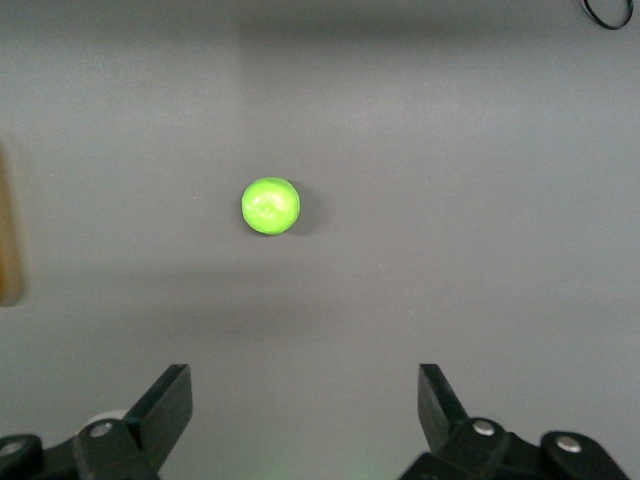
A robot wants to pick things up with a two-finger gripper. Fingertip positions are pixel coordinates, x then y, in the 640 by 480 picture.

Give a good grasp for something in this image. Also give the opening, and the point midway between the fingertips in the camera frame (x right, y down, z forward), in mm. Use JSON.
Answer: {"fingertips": [[248, 180], [294, 229]], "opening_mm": 90, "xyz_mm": [-69, -49, 524]}

